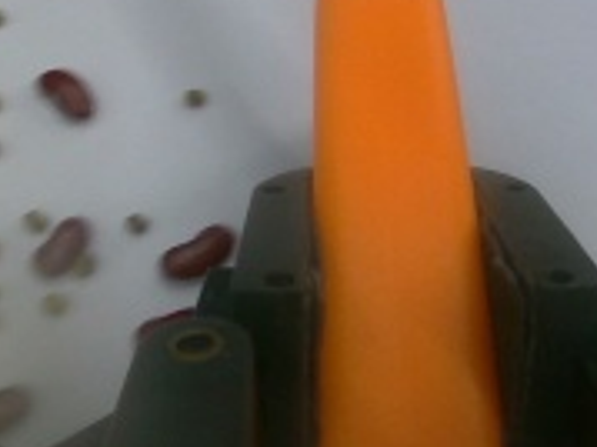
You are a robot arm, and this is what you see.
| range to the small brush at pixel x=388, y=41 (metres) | 0.090 |
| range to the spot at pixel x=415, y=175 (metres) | 0.088 |
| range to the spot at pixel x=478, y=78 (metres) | 0.201 |
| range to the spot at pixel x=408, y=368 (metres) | 0.080 |
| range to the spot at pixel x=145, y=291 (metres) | 0.154 |
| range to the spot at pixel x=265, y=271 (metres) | 0.080 |
